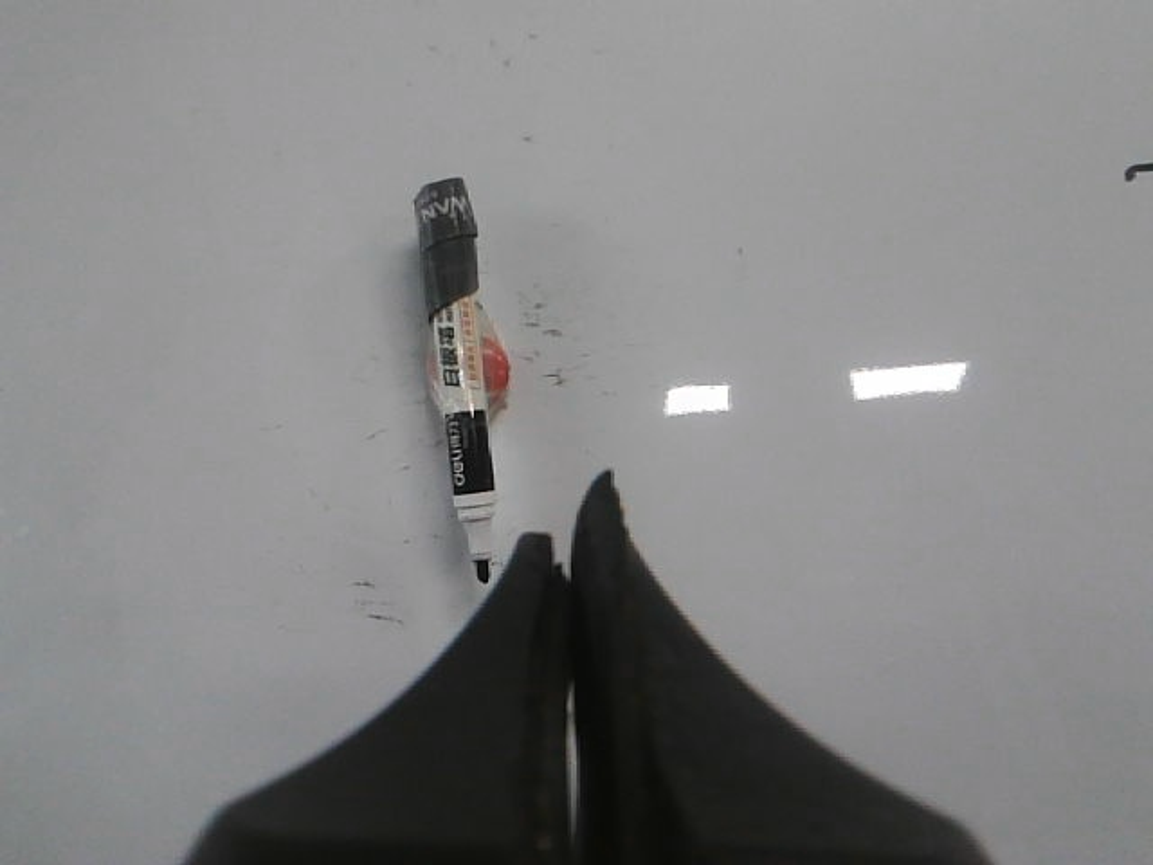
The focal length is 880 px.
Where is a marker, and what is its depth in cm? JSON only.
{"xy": [445, 224], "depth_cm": 29.8}
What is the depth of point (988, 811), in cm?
31.1
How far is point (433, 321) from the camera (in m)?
0.30
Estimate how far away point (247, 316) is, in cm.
33.2
